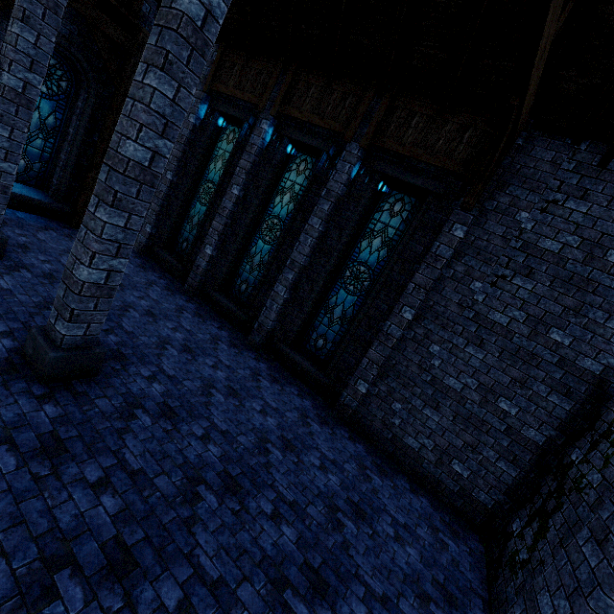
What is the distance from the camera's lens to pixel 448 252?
6.28 m

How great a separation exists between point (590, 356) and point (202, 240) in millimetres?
9857

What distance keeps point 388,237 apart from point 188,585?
6917mm

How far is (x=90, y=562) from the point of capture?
8.86 feet

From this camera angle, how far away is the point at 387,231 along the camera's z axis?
24.2 feet

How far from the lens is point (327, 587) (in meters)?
3.52

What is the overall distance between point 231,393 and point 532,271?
613 cm

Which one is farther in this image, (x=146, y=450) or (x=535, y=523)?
(x=535, y=523)

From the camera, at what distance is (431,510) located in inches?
227

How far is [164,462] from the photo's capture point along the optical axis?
12.9 feet

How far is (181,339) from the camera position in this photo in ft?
22.9

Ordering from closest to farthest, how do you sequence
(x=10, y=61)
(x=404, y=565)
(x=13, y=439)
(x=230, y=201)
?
(x=13, y=439) < (x=404, y=565) < (x=10, y=61) < (x=230, y=201)

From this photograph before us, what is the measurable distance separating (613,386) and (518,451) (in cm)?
188

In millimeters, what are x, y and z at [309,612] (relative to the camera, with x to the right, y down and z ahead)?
(25, 3182, 3197)

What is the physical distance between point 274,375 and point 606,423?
20.0 ft

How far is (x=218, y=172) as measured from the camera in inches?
393

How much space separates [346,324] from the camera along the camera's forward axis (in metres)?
7.75

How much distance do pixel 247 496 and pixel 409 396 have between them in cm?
393

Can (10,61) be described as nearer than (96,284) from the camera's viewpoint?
No

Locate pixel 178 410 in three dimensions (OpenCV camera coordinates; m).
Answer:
(-2.05, 1.65, 4.92)

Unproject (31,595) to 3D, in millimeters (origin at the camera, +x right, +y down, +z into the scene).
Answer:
(-2118, 2214, 2357)

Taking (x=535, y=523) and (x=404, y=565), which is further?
(x=535, y=523)

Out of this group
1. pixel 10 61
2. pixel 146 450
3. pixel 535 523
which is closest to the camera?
pixel 146 450
